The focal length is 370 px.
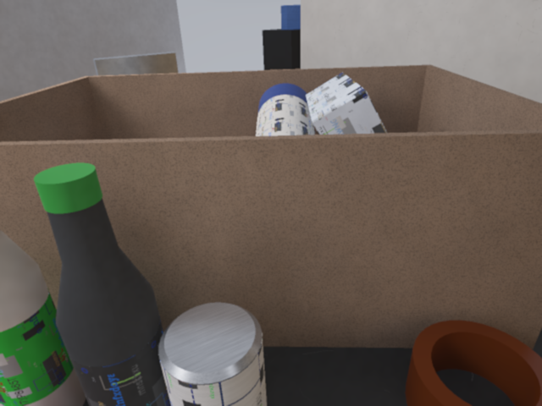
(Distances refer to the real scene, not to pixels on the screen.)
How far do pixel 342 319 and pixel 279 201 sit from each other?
14.1 centimetres

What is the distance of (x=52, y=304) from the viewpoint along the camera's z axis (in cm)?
29.1

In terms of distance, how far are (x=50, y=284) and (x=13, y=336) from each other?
0.099 metres

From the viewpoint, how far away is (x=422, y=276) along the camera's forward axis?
326mm

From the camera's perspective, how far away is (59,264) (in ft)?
1.114

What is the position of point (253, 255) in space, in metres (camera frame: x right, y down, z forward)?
(-0.015, 0.047, 0.325)

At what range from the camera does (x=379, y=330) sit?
359 mm

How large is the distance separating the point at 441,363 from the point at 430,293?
6.6 centimetres

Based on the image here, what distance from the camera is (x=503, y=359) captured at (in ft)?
1.030

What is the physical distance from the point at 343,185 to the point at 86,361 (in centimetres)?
21.3

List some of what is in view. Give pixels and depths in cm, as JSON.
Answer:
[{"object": "bottle", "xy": [102, 296], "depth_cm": 21.3}]

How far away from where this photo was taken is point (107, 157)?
11.36 inches

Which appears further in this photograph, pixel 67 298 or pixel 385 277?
pixel 385 277

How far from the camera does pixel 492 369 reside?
1.067 ft

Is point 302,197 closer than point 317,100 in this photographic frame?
Yes

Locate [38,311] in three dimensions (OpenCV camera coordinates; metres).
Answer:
(-0.172, 0.081, 0.271)

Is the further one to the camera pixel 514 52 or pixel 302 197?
pixel 514 52

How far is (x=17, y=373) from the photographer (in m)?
0.270
